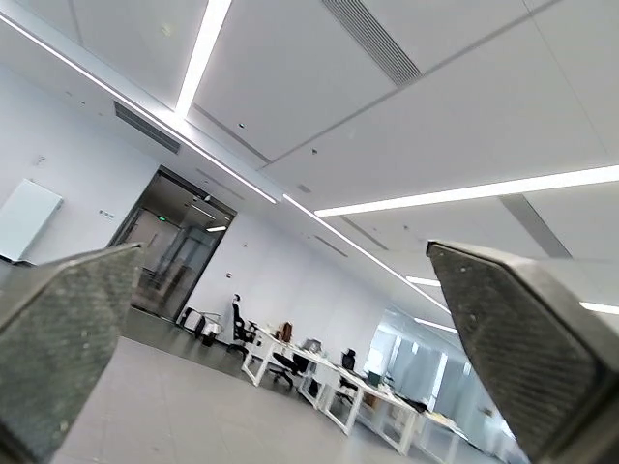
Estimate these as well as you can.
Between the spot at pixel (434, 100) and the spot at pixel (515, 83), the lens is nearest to the spot at pixel (515, 83).
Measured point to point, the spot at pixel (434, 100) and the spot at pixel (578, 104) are 0.71 m apart.
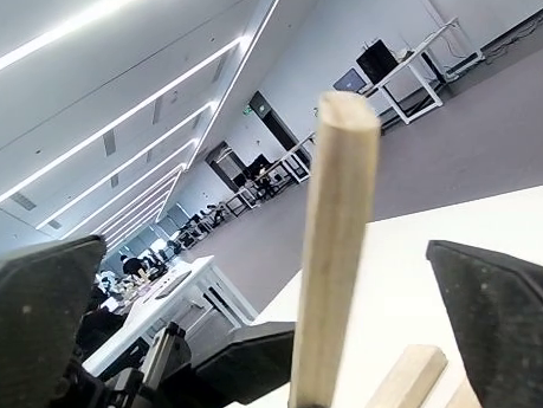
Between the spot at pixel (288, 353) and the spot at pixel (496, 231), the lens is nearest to the spot at pixel (288, 353).
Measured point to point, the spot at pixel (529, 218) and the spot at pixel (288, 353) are 0.39 m apart.
